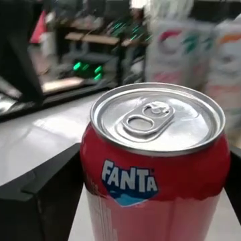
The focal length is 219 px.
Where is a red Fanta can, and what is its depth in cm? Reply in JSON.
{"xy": [155, 174], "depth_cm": 7.5}
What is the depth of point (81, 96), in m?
0.616
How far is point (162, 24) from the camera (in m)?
0.280
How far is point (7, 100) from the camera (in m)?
0.477
